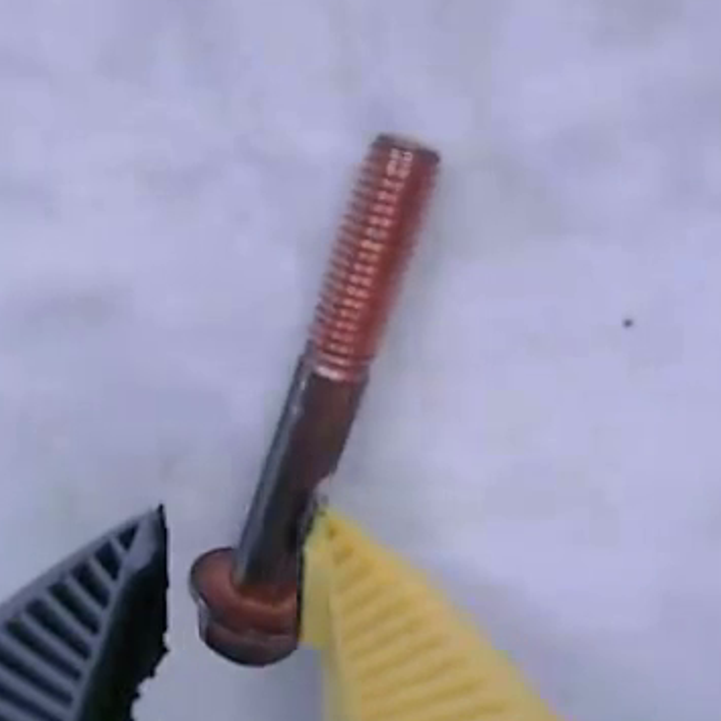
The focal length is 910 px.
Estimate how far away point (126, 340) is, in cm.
13.7
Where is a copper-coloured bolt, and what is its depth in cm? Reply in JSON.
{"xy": [246, 583], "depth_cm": 12.7}
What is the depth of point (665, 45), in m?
0.106
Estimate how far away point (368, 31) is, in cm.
11.4
